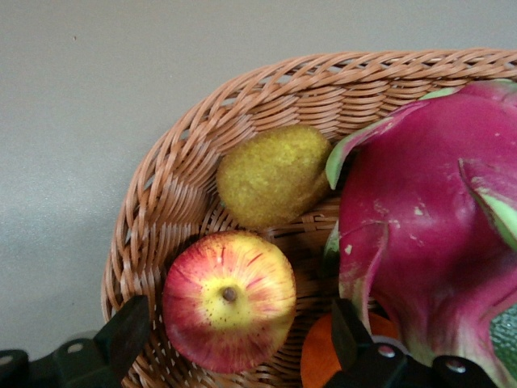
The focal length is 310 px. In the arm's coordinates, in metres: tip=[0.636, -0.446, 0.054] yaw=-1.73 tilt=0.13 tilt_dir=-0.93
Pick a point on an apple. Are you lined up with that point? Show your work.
Apple: pixel (230, 287)
Where the gripper would land: (241, 315)
Error right in the picture ≈ -0.005 m
Error up in the picture ≈ 0.019 m
Picture right, in the arm's axes = (cos(yaw), sin(yaw)) = (cos(-1.73), sin(-1.73)) = (-0.159, -0.987)
Picture up, in the arm's axes = (-sin(yaw), cos(yaw)) = (0.987, -0.159)
Move = error right × picture right + error up × picture up = -0.005 × (-0.159, -0.987) + 0.019 × (0.987, -0.159) = (0.020, 0.002) m
Goal = tip + move = (0.636, -0.446) + (0.020, 0.002) = (0.656, -0.444) m
Distance to move = √(0.020² + 0.002²) = 0.02010 m
Lined up (within 0.02 m)? 0.02010 ≥ 0.02, so no
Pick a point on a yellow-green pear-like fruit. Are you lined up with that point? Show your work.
Yellow-green pear-like fruit: pixel (271, 179)
Where the gripper would land: (241, 315)
Error right in the picture ≈ 0.016 m
Error up in the picture ≈ 0.070 m
Picture right, in the arm's axes = (cos(yaw), sin(yaw)) = (cos(-1.73), sin(-1.73)) = (-0.159, -0.987)
Picture up, in the arm's axes = (-sin(yaw), cos(yaw)) = (0.987, -0.159)
Move = error right × picture right + error up × picture up = 0.016 × (-0.159, -0.987) + 0.070 × (0.987, -0.159) = (0.067, -0.027) m
Goal = tip + move = (0.636, -0.446) + (0.067, -0.027) = (0.703, -0.473) m
Distance to move = √(0.067² + (-0.027)²) = 0.072 m
Lined up (within 0.02 m)? 0.072 ≥ 0.02, so no
